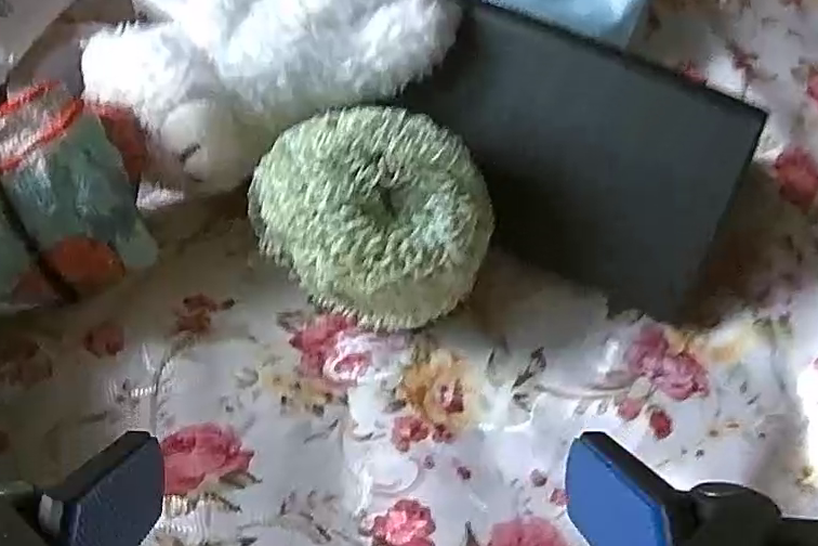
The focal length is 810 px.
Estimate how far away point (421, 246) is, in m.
0.193
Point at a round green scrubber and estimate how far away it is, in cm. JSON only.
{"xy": [373, 212], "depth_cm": 19.4}
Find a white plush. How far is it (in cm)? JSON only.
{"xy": [277, 39], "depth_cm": 21.8}
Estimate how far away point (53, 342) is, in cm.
21.8
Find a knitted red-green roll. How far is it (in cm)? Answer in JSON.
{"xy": [28, 200], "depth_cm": 19.8}
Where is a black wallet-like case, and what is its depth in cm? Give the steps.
Position in the image: (591, 148)
Opposite edges: (412, 86), (728, 226)
Span in pixels = √((728 − 412)² + (226 − 86)²) = 346 px
Real span ≈ 9.8 cm
Depth = focal length × real span ÷ span in pixels = 810 × 9.8 ÷ 346 = 22.9 cm
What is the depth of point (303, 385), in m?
0.217
